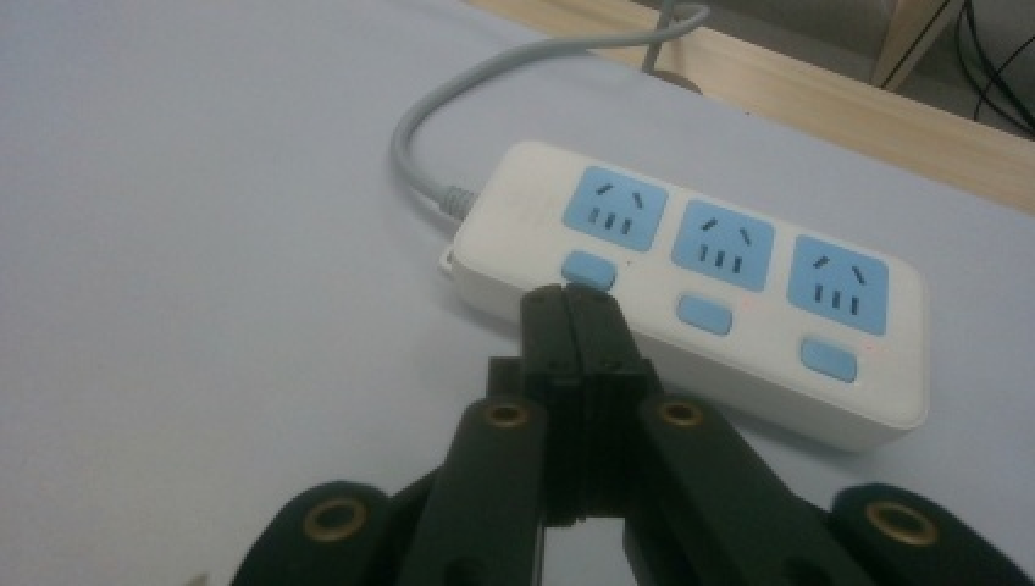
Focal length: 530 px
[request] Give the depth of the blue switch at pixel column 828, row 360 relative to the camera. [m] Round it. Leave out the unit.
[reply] 0.17
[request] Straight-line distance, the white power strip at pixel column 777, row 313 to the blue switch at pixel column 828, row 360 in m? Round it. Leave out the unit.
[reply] 0.02
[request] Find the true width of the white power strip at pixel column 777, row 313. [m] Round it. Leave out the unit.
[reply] 0.07
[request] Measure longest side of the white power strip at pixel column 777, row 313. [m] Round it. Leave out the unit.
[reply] 0.16
